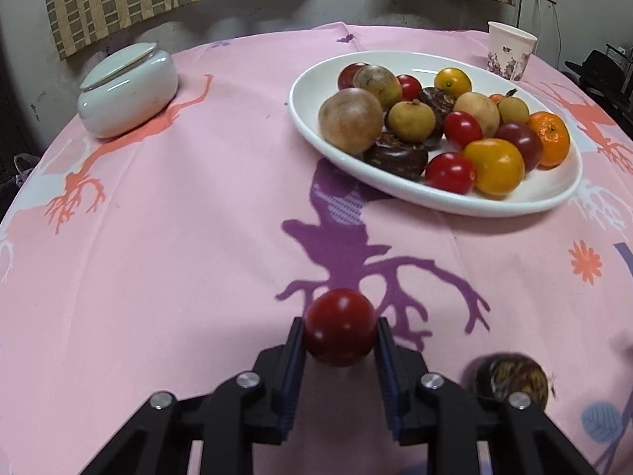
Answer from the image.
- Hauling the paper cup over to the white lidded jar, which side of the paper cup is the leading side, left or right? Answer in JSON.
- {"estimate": "left"}
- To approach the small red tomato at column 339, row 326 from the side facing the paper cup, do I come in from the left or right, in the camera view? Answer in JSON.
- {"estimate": "right"}
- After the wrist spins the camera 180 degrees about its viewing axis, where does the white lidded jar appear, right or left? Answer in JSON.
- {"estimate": "right"}
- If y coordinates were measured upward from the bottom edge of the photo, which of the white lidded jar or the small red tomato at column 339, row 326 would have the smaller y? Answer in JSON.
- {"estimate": "the small red tomato"}
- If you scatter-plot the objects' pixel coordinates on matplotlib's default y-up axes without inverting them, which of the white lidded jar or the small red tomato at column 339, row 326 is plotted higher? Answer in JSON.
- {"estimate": "the small red tomato"}
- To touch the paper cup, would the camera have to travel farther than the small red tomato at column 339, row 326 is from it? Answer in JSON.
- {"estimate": "yes"}
